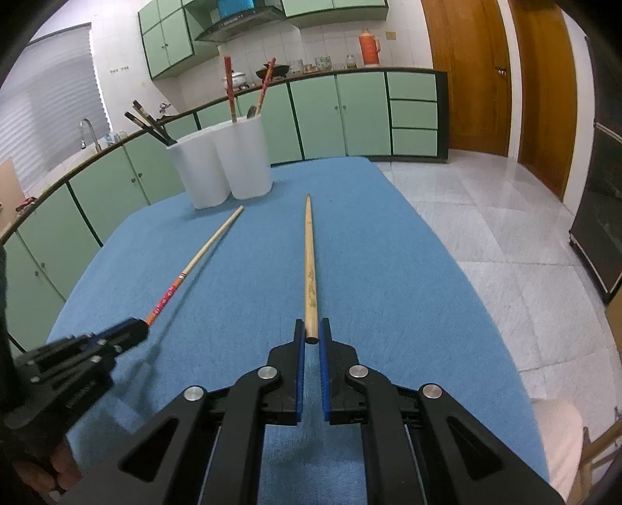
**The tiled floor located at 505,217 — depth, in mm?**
984mm.

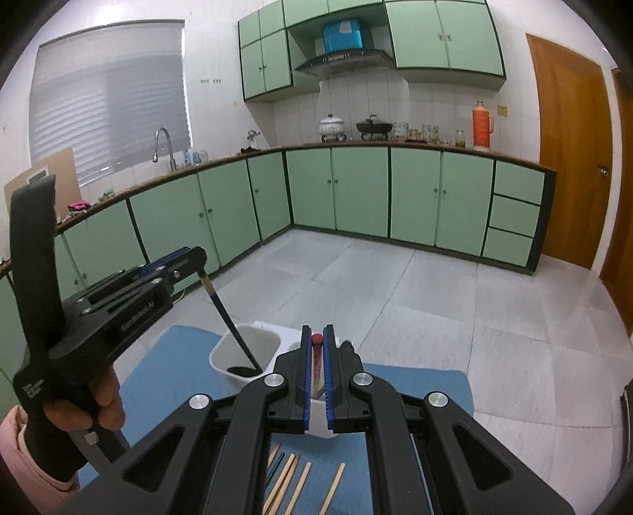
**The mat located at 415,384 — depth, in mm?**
304mm.

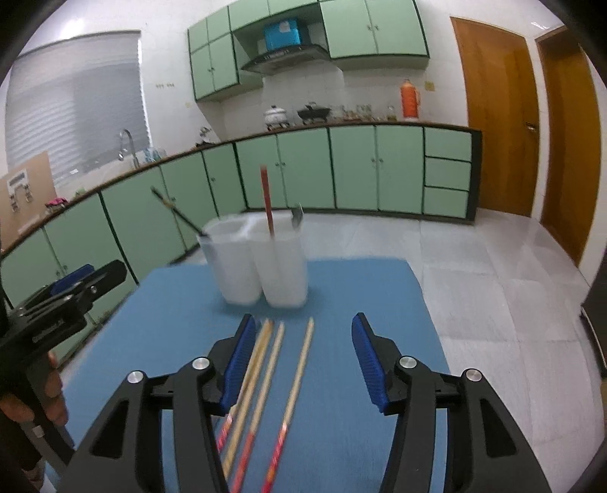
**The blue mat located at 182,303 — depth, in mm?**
371mm.

